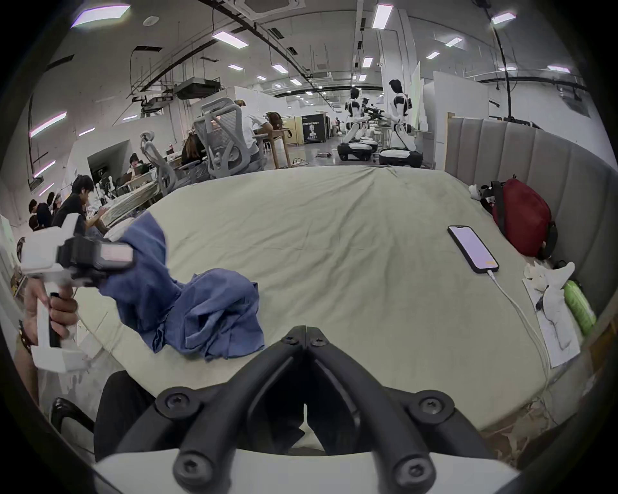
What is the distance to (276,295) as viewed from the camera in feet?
0.93

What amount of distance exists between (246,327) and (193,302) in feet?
0.27

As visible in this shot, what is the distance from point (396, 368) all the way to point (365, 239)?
0.871 ft

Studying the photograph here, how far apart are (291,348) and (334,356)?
0.070 ft

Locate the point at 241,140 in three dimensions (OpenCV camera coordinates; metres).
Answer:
(-0.563, -0.893, 1.303)

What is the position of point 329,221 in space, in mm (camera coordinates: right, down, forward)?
(50, -64, 456)

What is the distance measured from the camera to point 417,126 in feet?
7.97

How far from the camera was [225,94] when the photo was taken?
466.0 centimetres

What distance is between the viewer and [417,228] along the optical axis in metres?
0.40

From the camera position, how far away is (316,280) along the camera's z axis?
0.30 meters

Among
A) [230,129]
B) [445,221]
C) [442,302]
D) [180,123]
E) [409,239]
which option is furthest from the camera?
[180,123]

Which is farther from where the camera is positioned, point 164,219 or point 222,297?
point 164,219

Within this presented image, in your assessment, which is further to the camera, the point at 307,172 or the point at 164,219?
the point at 307,172

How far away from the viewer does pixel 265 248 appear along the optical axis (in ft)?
1.27

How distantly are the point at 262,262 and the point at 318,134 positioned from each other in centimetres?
735.4

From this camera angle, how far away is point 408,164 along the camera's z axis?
236.1cm

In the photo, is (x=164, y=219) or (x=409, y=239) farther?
(x=164, y=219)

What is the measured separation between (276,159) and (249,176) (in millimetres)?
1117

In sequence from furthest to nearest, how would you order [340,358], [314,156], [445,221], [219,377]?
1. [314,156]
2. [445,221]
3. [219,377]
4. [340,358]

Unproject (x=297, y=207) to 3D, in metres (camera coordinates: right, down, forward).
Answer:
(-0.036, -0.122, 0.547)

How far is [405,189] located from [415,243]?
35.3 centimetres

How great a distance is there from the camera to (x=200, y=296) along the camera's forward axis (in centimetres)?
21.4

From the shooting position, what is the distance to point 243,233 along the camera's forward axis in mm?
451
